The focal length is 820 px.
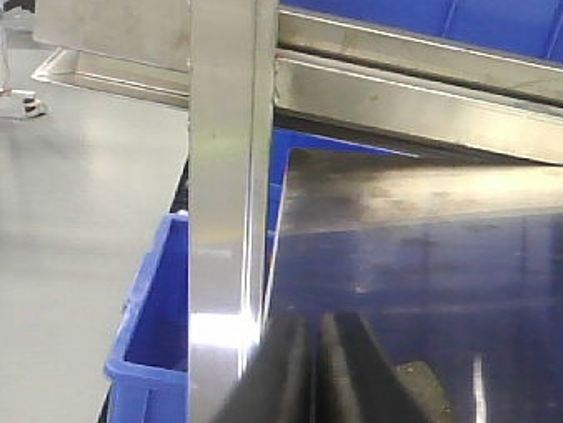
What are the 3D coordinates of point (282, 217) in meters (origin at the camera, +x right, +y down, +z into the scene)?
(0.000, 0.004, 0.557)

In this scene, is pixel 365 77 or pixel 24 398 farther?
pixel 24 398

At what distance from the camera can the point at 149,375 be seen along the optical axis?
83.7 cm

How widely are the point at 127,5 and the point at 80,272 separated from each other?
142.6cm

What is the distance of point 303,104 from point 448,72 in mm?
123

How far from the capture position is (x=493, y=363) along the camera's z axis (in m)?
0.417

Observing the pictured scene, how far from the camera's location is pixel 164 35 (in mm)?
661

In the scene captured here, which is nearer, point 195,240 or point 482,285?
point 482,285

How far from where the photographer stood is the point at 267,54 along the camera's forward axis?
63.1cm

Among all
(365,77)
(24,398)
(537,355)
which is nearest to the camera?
(537,355)

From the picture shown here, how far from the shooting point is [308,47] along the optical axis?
662mm

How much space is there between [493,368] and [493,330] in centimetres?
3.3

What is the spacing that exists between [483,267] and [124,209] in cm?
189.2

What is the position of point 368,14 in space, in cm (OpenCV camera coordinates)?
(7.8, -17.7, 72.2)

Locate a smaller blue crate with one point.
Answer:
(152, 335)

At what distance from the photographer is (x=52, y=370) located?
65.36 inches

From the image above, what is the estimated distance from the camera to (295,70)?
64.1 cm

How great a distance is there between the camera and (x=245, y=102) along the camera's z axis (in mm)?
650
